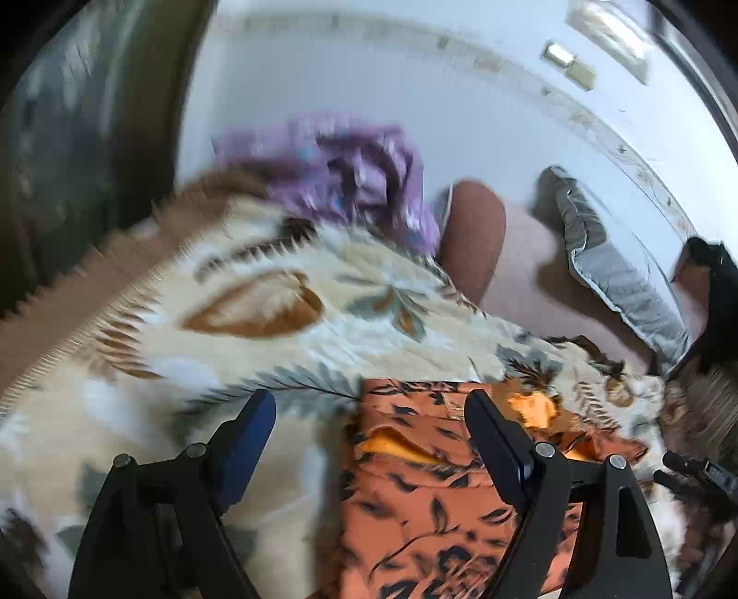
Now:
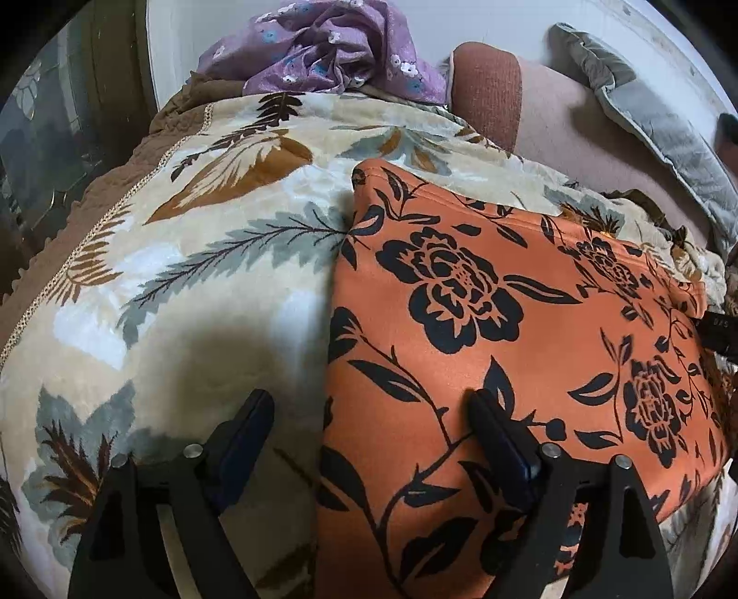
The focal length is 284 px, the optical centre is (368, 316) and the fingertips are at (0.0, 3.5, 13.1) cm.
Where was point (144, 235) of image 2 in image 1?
[177, 342]
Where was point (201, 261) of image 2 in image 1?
[240, 395]
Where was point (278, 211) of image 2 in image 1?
[297, 364]
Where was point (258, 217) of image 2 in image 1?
[282, 365]
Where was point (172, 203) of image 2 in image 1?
[203, 318]
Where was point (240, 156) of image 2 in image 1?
[267, 295]
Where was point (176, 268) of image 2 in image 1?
[219, 394]
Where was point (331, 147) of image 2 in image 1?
[338, 300]
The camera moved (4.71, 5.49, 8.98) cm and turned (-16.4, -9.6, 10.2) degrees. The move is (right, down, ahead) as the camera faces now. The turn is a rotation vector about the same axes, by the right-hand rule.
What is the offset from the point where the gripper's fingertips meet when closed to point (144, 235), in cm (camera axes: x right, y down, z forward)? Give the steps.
In image 1: (177, 342)
Lens distortion: too large to triangulate
Depth ≈ 18.4 cm
Right of the camera ≈ -19.7 cm
Down from the camera ≈ -7.2 cm
Offset = (right, down, depth) - fingertips = (-19.7, -7.2, 18.4) - (0.0, 3.5, 13.1) = (-19.7, -10.7, 5.3) cm
If I closed now, would that point be between the fingertips? no
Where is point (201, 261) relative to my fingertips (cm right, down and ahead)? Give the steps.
In image 1: (240, 395)
Lens distortion: too large to triangulate
Depth ≈ 16.5 cm
Right of the camera ≈ -11.2 cm
Down from the camera ≈ -3.7 cm
Offset = (right, down, depth) - fingertips = (-11.2, -3.7, 16.5) - (0.0, 3.5, 13.1) = (-11.2, -7.2, 3.4) cm
If I closed now, would that point be between the fingertips? no
